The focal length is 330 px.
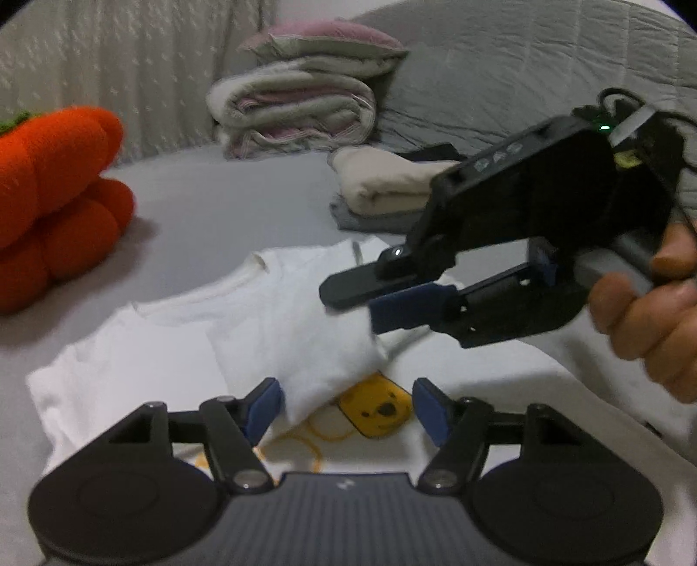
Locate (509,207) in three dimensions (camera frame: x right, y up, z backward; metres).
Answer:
(0.058, 0.035, -0.102)

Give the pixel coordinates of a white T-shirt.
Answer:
(174, 348)

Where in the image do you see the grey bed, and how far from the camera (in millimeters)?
(209, 204), 492 millimeters

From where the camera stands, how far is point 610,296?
0.096 meters

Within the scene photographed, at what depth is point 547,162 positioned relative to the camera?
0.086 m

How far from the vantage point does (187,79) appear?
1360mm

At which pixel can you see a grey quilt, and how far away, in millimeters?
(500, 65), 601 millimeters

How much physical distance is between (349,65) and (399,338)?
3.153ft

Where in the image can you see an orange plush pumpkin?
(52, 196)

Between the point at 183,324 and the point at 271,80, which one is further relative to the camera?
the point at 271,80

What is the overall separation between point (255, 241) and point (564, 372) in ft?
1.138

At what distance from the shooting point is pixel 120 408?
162 mm

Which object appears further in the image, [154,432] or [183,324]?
[183,324]

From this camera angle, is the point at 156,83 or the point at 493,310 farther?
the point at 156,83

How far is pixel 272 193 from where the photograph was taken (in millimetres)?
530

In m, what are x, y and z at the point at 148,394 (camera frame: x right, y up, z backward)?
(-0.122, -0.055, -0.171)

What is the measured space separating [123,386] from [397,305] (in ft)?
0.591

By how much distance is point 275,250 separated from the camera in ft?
1.055

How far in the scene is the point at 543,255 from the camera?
11.7 centimetres

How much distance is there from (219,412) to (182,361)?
12.8 cm

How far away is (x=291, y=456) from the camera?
0.515 ft

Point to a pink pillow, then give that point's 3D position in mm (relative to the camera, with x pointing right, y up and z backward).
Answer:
(326, 40), at (-54, 769, -711)
